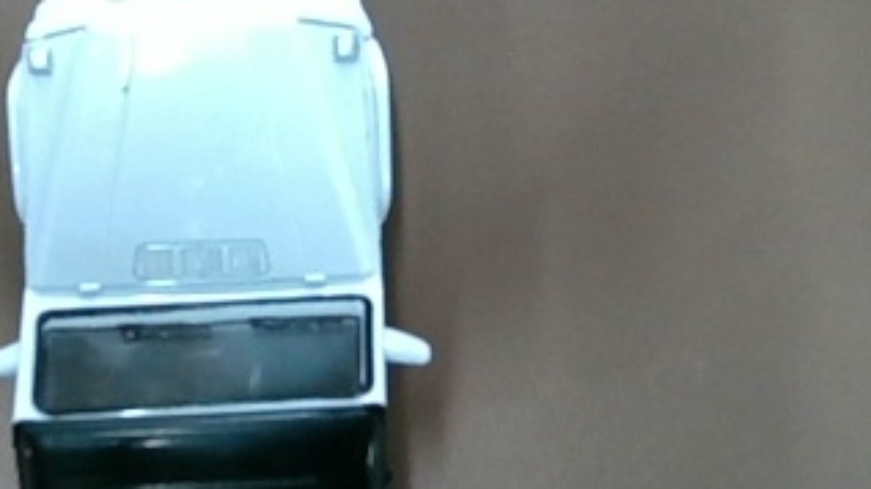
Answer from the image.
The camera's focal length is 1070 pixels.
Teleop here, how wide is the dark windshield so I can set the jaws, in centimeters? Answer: 1.1 cm
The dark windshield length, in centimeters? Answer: 3.9 cm
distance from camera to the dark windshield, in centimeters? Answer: 12.8 cm
